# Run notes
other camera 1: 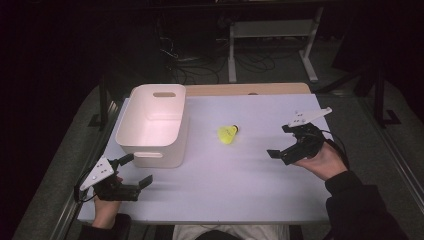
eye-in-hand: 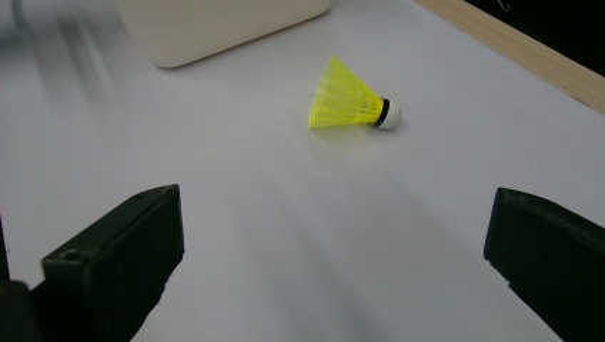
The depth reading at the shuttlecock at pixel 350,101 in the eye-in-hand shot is 10.5in.
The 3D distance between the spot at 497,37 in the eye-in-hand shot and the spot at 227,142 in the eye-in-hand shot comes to 15.0in.
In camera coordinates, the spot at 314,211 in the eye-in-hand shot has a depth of 9.5in.
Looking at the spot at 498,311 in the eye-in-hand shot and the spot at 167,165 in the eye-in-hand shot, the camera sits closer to the spot at 498,311 in the eye-in-hand shot.
